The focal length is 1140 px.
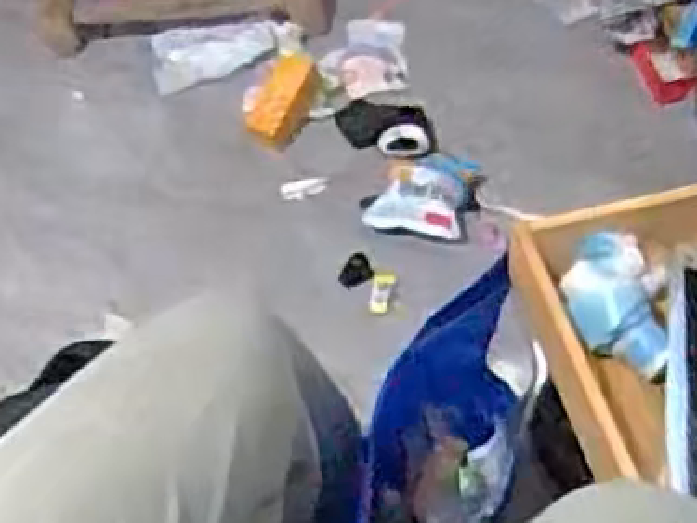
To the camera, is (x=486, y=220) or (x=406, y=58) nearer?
(x=486, y=220)

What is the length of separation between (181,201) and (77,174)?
0.444 ft

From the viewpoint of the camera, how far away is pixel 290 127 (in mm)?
1373

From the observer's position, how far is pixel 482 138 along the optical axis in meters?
1.316

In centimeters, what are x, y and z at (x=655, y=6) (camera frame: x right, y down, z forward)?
(37.1, -30.8, 136.7)

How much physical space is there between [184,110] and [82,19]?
0.744ft

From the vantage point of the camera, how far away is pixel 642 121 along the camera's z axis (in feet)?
4.211

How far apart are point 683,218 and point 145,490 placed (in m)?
0.451

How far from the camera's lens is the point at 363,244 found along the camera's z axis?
4.139 ft

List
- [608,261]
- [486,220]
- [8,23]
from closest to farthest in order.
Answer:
[608,261] < [486,220] < [8,23]

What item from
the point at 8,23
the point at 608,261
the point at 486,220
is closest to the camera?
the point at 608,261

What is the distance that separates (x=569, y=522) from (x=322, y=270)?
2.516 feet

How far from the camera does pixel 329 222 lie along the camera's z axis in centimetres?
129.1

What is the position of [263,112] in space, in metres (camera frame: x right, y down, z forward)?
(-0.103, -0.179, 1.381)

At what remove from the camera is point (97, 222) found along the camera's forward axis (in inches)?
50.84

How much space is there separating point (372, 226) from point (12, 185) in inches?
16.60

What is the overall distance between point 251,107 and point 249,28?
5.12 inches

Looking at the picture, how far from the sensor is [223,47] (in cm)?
145.9

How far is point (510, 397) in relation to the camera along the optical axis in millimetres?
907

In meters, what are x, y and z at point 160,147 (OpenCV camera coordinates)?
(-0.222, -0.135, 1.362)

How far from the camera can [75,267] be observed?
1.240 metres

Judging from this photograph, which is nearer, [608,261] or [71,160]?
[608,261]

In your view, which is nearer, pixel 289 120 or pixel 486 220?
pixel 486 220
